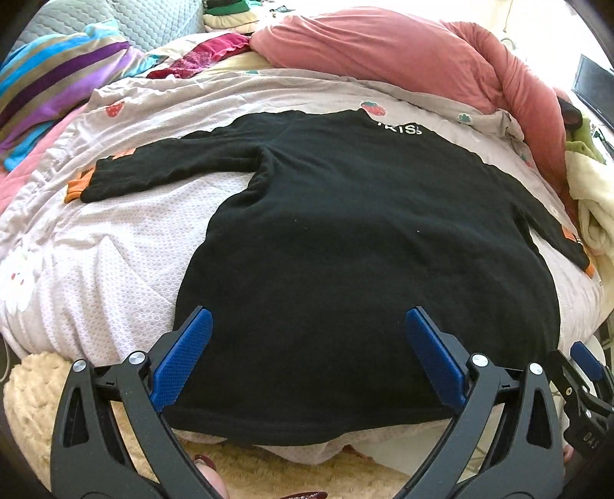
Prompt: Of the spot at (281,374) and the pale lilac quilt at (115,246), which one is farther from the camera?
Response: the pale lilac quilt at (115,246)

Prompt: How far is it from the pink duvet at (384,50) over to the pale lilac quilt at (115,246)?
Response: 658 mm

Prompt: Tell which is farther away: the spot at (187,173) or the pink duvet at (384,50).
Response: the pink duvet at (384,50)

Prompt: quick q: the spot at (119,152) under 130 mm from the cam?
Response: no

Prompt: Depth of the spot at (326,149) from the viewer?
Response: 287 mm

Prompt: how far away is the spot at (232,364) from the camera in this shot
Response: 126 mm

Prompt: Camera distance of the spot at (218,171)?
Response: 249 mm

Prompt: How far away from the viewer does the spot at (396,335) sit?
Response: 148 mm

